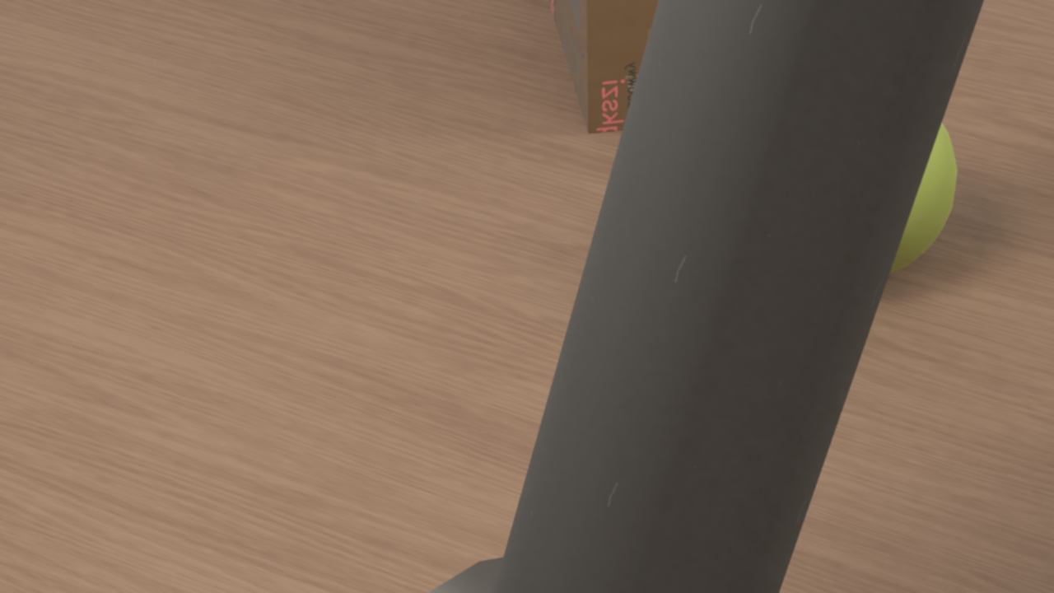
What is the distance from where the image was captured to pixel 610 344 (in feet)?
1.43

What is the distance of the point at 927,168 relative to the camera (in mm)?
827

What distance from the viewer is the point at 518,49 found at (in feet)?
3.31

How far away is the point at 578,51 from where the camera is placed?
0.95 meters

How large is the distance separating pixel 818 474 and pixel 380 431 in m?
0.37

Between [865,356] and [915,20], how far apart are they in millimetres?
447

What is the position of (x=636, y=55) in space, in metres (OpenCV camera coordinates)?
(0.046, -0.101, 0.932)

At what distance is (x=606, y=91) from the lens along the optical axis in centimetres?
94.1

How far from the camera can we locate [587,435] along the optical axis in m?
0.44

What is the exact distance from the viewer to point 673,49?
0.41 m

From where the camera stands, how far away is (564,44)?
1.00m

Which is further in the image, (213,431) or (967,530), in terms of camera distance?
(213,431)

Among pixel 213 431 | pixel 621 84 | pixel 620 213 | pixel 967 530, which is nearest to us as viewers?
pixel 620 213

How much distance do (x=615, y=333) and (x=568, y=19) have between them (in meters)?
0.56

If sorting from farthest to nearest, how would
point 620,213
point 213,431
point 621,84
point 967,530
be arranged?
point 621,84, point 213,431, point 967,530, point 620,213

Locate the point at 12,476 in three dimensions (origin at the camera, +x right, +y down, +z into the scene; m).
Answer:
(-0.184, 0.064, 0.795)

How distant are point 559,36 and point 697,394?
1.980 feet

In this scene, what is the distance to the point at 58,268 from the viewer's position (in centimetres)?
89.0

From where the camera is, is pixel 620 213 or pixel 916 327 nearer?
pixel 620 213

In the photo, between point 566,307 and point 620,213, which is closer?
point 620,213

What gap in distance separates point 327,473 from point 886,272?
1.287 feet

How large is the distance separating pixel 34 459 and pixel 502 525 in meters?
0.17

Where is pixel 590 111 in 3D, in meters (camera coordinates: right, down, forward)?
(0.027, -0.079, 0.947)
